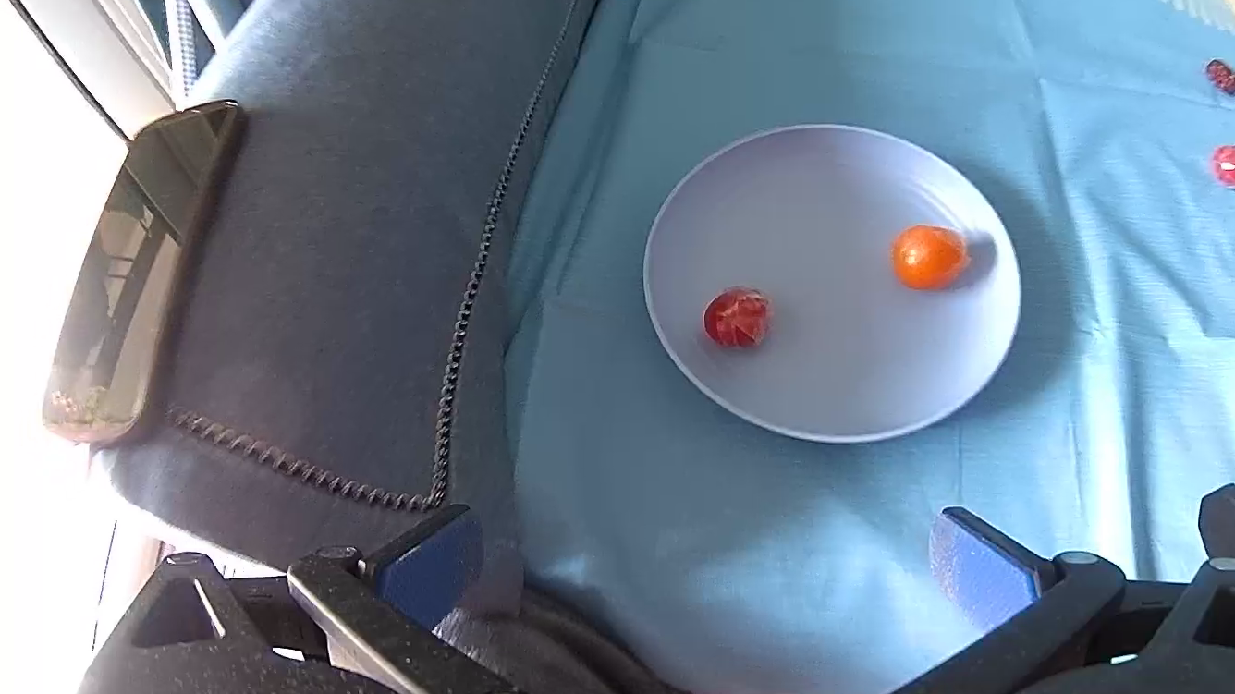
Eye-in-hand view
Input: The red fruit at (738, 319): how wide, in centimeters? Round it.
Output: 3 centimeters.
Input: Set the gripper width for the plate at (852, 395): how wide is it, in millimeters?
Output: 196 millimeters.
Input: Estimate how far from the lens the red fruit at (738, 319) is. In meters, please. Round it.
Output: 0.33 meters.
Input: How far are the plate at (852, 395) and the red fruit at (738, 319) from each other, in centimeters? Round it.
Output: 7 centimeters.
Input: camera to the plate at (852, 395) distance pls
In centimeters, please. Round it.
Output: 33 centimeters.
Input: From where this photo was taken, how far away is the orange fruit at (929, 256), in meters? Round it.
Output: 0.34 meters.
